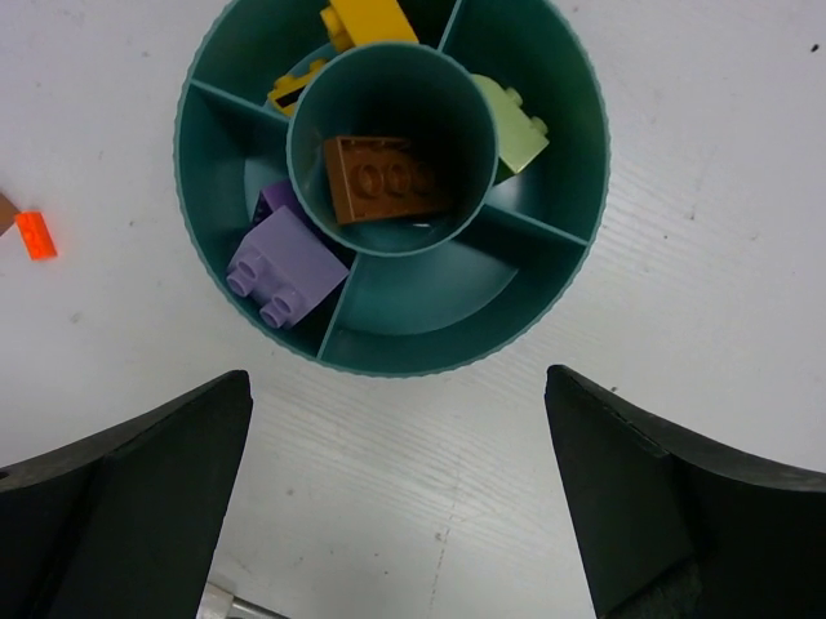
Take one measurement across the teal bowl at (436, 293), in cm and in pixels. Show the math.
Real size ≈ 14.7 cm
Edge pixels: (178, 188), (605, 188)
Size in pixels = 605 − 178 = 427 px
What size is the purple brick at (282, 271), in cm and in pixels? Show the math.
Real size ≈ 3.1 cm
Edge pixels: (246, 234), (315, 306)
Size in pixels = √((315 − 246)² + (306 − 234)²) = 100 px
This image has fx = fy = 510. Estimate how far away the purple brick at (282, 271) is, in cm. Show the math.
Distance from the camera = focal length × real size ÷ size in pixels = 510 × 3.1 ÷ 100 = 15.8 cm
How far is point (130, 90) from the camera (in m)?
0.255
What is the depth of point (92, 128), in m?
0.257
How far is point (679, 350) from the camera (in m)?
0.283
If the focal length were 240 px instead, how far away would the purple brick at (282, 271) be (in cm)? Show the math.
Distance from the camera = focal length × real size ÷ size in pixels = 240 × 3.1 ÷ 100 = 7.4 cm
